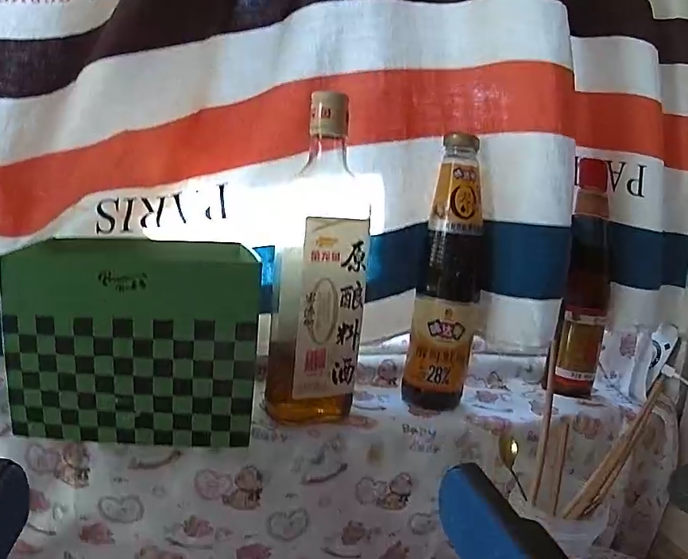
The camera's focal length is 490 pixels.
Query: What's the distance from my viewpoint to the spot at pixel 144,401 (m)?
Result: 0.298 m.
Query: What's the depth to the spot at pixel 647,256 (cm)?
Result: 46.7 cm.
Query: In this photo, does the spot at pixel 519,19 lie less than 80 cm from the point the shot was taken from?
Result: Yes.
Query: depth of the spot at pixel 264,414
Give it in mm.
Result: 382 mm.
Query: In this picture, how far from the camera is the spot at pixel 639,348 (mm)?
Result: 514 mm.
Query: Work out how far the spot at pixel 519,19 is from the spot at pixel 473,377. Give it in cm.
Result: 36.5 cm.
